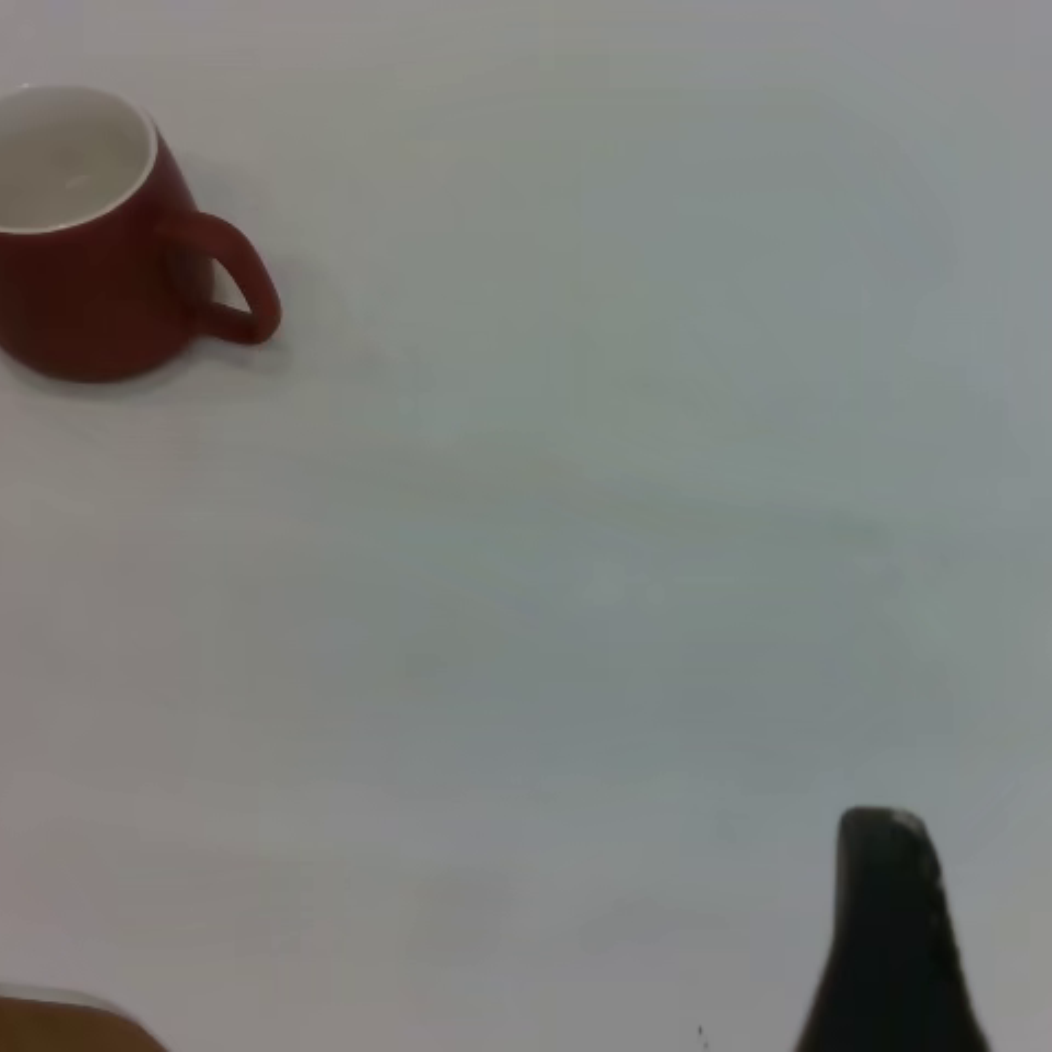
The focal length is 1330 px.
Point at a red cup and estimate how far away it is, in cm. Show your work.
Pixel: (97, 246)
Edge pixels: (129, 104), (129, 375)
Size in pixels = 375 - 104 = 271 px
True size ≈ 10.6 cm
Distance = focal length × true size / size in pixels = 1330 × 10.6 / 271 = 52.0 cm
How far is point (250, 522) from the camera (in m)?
0.527
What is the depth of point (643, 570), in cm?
53.0
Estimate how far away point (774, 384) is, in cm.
58.2
